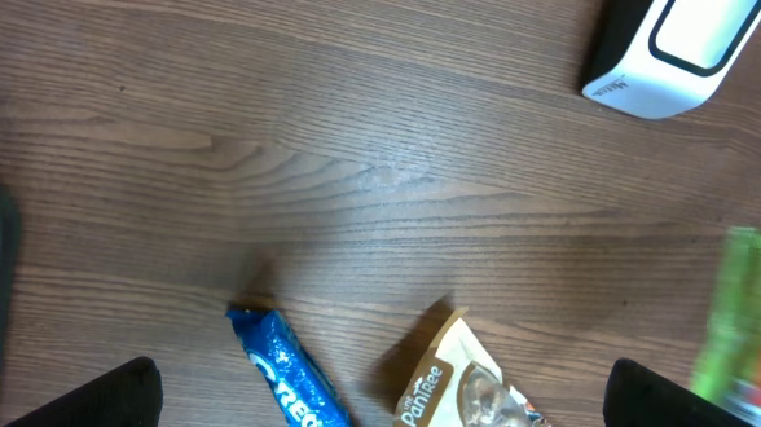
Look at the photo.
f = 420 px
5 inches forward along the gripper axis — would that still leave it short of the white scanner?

yes

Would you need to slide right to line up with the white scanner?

yes

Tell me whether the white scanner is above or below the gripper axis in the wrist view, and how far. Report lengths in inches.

up: 2.6

